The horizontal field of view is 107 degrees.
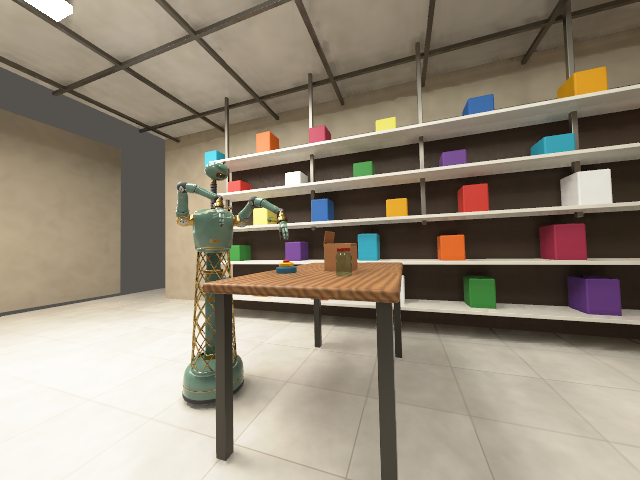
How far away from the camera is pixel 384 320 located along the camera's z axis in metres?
0.902

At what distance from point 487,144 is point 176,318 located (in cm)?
474.1

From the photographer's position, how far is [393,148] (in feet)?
10.190

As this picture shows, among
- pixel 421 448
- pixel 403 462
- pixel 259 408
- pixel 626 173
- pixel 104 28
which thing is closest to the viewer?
pixel 403 462

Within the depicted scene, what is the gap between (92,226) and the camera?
5.418 m

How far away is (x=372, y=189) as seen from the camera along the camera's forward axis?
3.184m

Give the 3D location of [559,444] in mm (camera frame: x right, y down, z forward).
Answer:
(1192, 1018, 1185)

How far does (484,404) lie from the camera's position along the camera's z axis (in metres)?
1.493

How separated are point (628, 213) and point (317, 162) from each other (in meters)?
3.381

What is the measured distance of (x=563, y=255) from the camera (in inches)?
89.83

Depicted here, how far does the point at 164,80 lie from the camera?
11.190ft

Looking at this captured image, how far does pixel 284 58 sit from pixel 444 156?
2354 millimetres

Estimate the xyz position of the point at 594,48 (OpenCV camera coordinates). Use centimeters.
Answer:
(329.3, -229.7, 285.7)

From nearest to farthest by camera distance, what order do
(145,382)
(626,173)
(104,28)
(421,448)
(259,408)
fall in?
(421,448) < (259,408) < (145,382) < (626,173) < (104,28)

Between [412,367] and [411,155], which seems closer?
[412,367]

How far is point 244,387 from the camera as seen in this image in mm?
1737

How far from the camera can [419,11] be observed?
8.170ft

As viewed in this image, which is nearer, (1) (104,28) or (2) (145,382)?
(2) (145,382)

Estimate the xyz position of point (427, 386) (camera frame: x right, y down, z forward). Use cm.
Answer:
(76.6, 104.4, 169.8)

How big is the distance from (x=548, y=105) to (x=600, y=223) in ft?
4.289

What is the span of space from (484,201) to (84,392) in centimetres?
383.4

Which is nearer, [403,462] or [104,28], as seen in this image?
[403,462]

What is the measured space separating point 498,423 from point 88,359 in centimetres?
331.9
